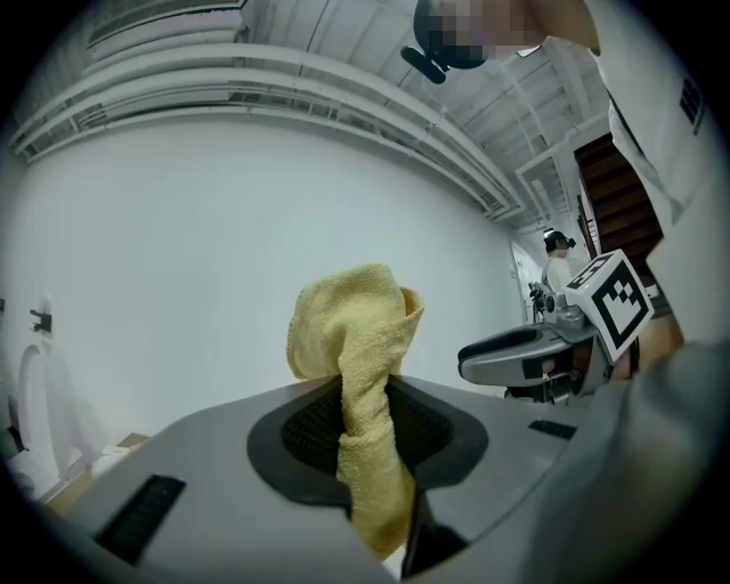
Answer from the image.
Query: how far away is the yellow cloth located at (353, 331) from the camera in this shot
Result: It's about 0.101 m away.
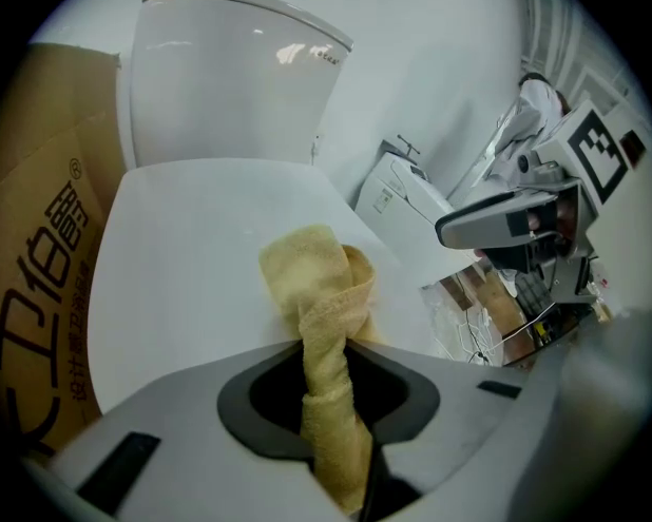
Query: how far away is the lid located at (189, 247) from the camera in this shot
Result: It's about 0.128 m away.
